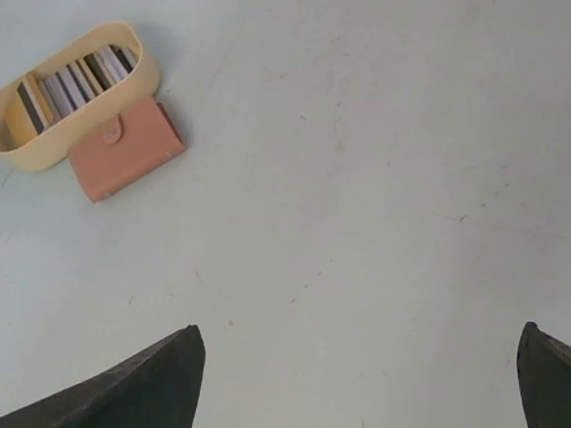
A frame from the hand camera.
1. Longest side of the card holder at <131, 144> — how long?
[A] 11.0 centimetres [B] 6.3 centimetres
A
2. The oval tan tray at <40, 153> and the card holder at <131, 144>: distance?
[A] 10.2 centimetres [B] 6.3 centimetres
A
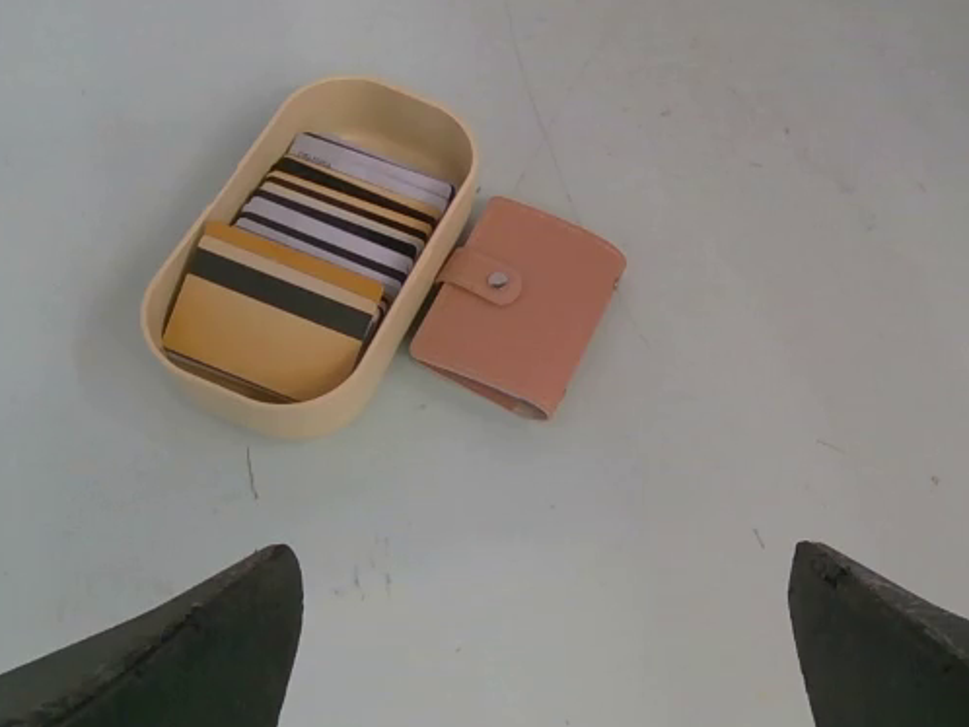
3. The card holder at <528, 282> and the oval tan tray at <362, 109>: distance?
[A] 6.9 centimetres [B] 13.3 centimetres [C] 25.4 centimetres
B
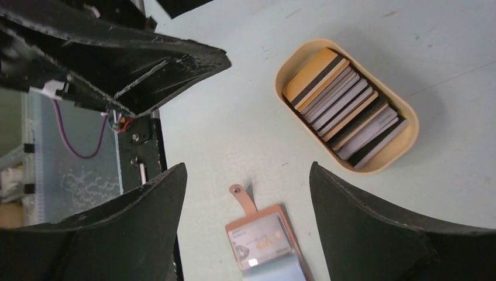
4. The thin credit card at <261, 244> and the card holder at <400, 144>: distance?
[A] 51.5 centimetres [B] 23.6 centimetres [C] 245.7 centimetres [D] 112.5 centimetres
B
